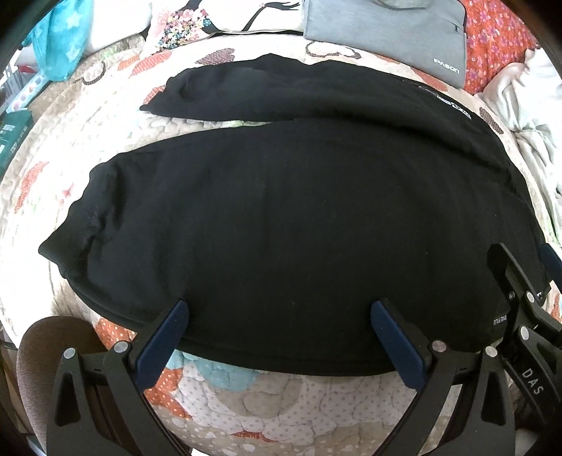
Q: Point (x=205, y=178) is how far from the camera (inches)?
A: Approximately 5.4 inches.
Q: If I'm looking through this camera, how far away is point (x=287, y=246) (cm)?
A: Approximately 11.9 centimeters.
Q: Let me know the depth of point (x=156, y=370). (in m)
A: Approximately 0.064 meters.
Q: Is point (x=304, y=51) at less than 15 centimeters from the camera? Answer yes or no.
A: No.
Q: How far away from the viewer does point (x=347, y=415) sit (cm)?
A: Approximately 8.6 centimeters.
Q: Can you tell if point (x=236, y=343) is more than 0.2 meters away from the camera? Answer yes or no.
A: No.
